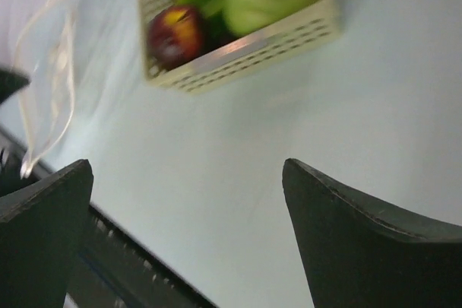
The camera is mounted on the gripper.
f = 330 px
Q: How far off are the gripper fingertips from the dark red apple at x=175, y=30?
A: 0.217 metres.
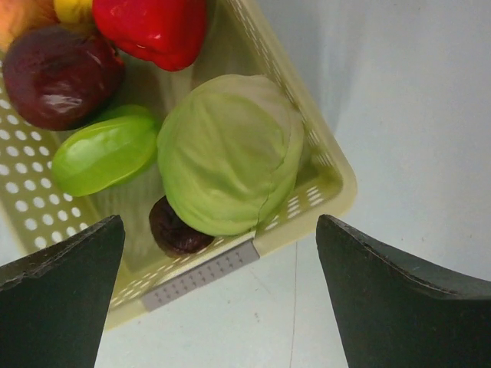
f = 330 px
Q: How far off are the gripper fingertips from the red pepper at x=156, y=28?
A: 0.135 metres.
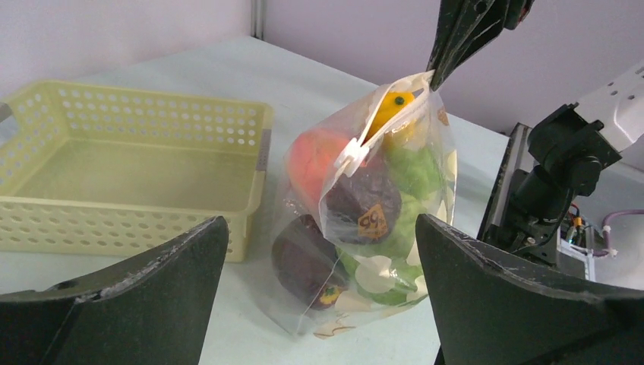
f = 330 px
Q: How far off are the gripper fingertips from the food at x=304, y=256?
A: 0.106 metres.
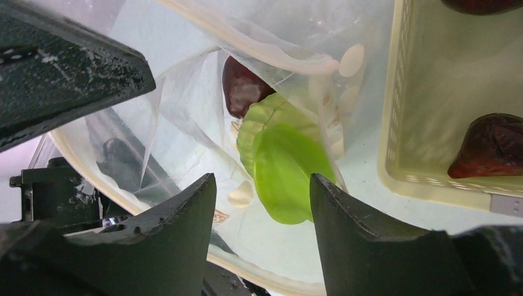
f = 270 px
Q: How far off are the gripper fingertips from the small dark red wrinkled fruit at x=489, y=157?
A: 0.174 metres.
